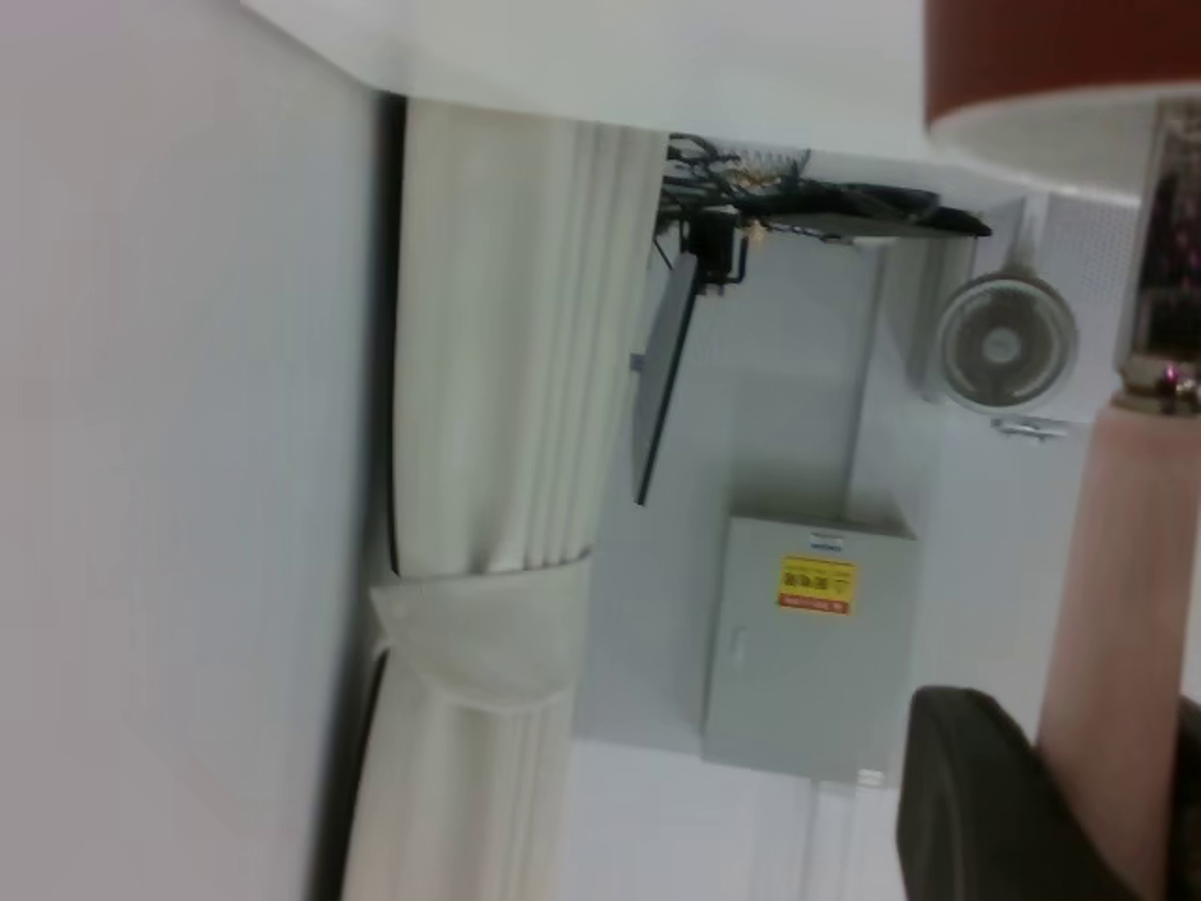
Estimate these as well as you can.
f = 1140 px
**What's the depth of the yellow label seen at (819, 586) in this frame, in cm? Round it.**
433

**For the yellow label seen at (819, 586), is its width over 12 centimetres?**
yes

